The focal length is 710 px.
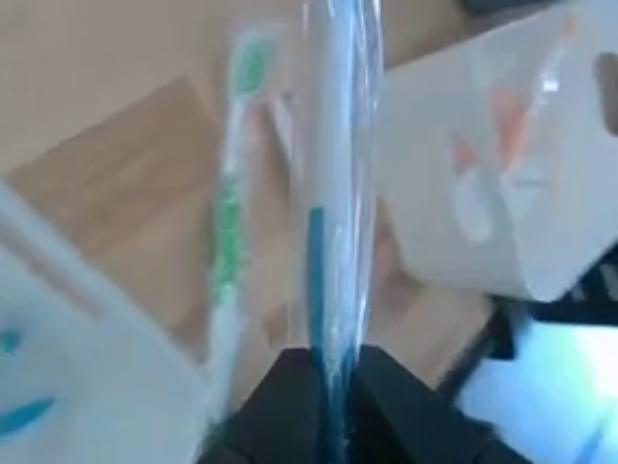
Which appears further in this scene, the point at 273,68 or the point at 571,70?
the point at 571,70

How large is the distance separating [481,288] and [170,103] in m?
0.19

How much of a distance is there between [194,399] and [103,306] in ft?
0.20

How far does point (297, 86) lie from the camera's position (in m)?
0.36

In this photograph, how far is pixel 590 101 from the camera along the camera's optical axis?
17.73 inches

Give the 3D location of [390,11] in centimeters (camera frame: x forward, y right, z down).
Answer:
(42.1, 4.8, -13.0)

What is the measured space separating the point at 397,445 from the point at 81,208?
0.748 feet

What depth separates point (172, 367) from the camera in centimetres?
30.3

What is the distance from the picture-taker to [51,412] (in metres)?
0.26

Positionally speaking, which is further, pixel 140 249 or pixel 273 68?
pixel 273 68

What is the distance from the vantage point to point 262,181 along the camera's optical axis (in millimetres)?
344

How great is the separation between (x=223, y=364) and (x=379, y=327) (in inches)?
4.44

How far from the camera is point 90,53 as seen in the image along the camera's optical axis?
28.3 centimetres

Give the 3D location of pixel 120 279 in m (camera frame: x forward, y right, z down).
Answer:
(0.287, -0.078, 0.020)

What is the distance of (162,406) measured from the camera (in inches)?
11.70

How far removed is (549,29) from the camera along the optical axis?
42.6 centimetres

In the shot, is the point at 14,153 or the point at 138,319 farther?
the point at 138,319

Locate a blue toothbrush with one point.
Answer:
[336, 175]
